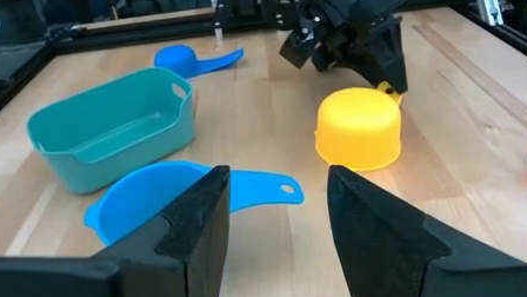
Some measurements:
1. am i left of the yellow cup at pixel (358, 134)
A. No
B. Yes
B
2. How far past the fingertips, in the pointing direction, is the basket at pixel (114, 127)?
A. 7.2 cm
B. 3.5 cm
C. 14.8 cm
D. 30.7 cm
D
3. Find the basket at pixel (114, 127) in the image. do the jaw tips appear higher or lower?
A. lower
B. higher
A
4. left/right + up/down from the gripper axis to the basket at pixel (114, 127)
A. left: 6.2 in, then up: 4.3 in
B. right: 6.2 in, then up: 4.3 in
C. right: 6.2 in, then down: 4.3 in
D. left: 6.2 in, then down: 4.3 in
D
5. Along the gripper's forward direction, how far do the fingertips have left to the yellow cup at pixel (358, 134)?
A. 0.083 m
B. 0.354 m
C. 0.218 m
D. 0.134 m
C
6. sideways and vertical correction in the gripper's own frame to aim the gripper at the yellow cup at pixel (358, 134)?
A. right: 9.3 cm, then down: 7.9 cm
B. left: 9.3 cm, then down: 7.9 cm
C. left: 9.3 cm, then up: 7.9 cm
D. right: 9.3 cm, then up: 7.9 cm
A
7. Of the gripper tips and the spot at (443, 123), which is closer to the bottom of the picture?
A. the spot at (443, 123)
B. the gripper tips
B
